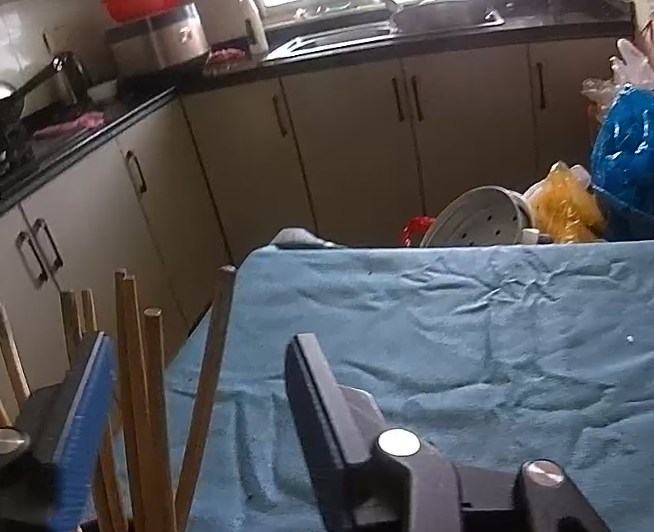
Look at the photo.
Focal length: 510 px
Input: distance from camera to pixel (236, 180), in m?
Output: In this image, the depth of pixel (236, 180) is roughly 1.662 m.
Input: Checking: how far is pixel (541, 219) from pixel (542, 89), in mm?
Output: The segment joining pixel (541, 219) and pixel (542, 89) has a length of 668 mm.
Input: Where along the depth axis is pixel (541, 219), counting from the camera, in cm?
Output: In camera coordinates, pixel (541, 219) has a depth of 77.7 cm.
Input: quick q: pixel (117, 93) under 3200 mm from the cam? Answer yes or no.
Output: yes
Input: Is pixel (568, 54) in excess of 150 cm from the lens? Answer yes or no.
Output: no
